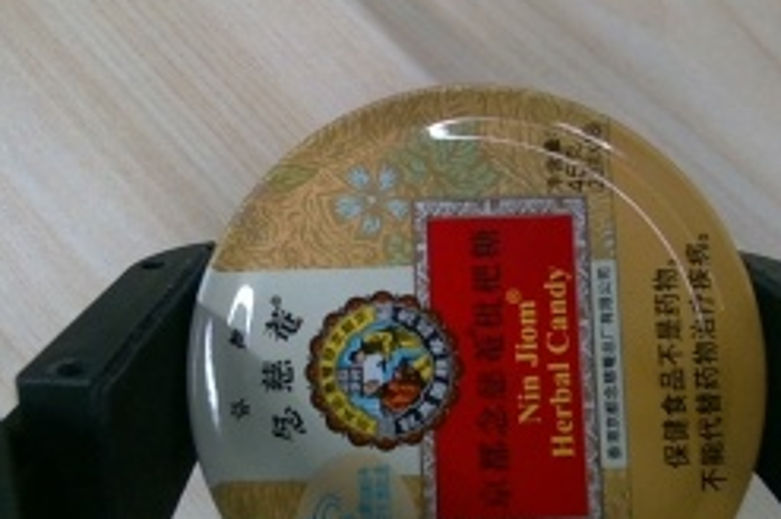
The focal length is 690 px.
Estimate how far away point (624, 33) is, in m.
0.157
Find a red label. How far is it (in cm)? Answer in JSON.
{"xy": [510, 450], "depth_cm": 7.1}
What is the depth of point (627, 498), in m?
0.071
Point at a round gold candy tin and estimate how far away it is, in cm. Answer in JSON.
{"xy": [475, 343], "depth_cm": 7.2}
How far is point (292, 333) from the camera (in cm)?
7.2
